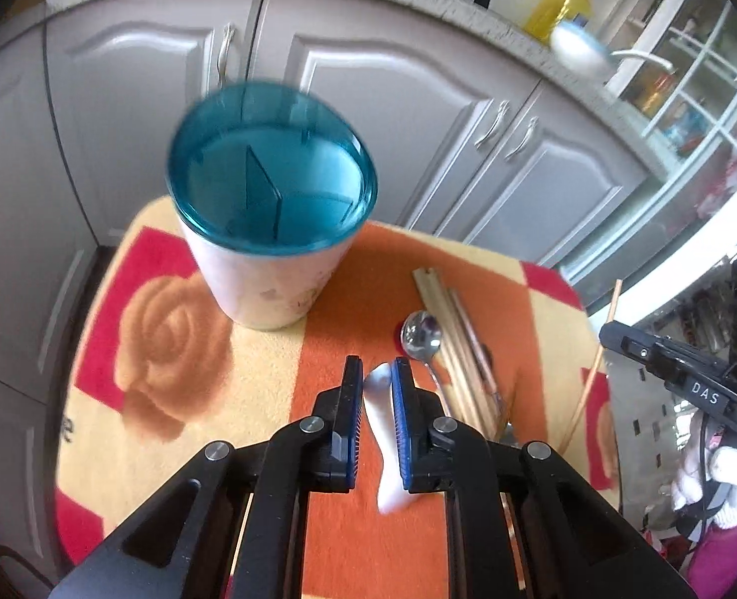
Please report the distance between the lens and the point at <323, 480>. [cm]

6.6 cm

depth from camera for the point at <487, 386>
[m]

0.261 m

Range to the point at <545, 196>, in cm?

58.0 cm

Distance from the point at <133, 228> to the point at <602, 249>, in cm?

101.6 cm

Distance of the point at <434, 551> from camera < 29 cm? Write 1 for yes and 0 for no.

1

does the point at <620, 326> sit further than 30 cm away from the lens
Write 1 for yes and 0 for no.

0

